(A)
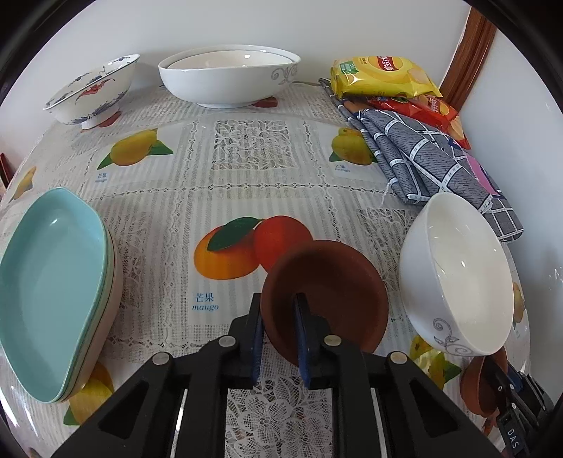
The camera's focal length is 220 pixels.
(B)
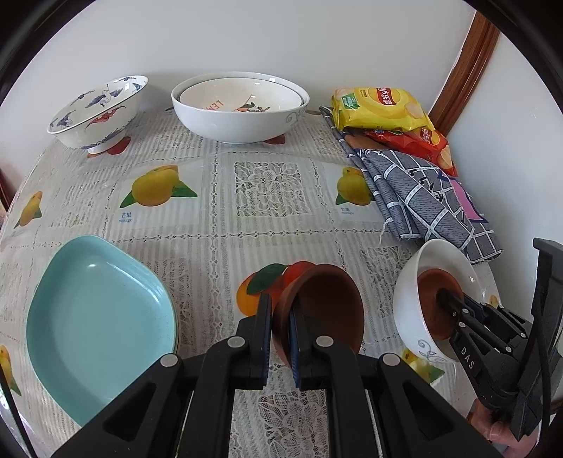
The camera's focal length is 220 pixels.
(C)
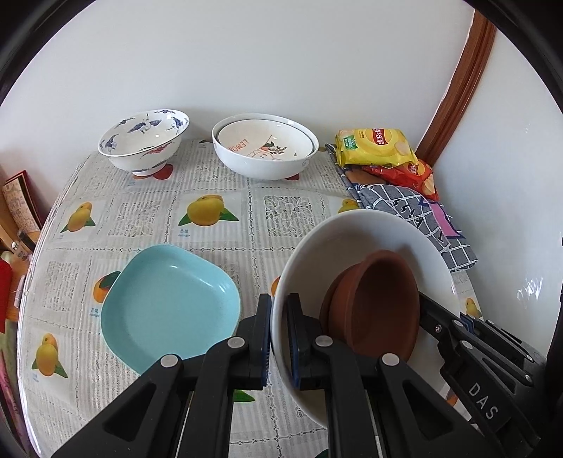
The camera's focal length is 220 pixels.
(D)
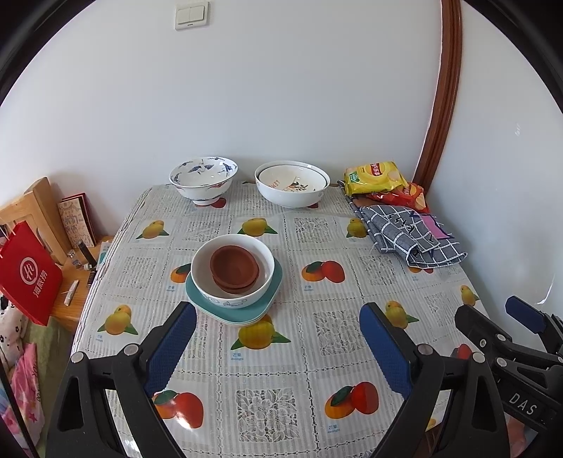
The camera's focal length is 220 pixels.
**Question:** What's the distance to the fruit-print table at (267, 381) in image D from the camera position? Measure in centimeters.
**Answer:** Roughly 25.5cm.

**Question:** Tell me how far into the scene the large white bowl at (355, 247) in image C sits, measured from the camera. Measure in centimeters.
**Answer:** Roughly 12.6cm.

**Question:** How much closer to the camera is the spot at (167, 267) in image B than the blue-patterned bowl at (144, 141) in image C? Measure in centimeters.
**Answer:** 18.2cm.

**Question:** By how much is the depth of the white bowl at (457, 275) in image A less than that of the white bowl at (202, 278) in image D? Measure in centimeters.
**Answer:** 15.3cm.

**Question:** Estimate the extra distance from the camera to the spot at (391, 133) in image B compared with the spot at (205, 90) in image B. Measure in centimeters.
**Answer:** Roughly 4.7cm.

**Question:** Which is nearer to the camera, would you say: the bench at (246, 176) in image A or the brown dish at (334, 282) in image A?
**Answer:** The brown dish.

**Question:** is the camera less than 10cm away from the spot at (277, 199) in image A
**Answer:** No.

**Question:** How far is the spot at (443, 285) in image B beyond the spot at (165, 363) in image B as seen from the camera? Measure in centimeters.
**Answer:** Roughly 11.1cm.

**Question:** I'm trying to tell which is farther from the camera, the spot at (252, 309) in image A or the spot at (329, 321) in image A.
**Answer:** The spot at (329, 321) in image A.

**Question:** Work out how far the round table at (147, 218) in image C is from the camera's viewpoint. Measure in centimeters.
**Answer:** Roughly 28.5cm.

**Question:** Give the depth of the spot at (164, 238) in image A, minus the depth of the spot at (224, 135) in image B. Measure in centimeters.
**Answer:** -9.0cm.

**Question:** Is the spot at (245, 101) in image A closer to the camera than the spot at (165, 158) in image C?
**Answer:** Yes.

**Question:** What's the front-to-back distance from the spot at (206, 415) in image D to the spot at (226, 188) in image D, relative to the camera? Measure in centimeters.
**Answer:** Roughly 30.6cm.

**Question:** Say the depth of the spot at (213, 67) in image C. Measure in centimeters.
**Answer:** Roughly 31.2cm.

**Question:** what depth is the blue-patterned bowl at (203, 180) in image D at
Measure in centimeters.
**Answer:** Roughly 57.7cm.

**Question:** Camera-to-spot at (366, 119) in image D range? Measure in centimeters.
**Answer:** Roughly 55.3cm.

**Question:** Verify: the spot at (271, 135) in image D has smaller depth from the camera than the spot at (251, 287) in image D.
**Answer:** No.

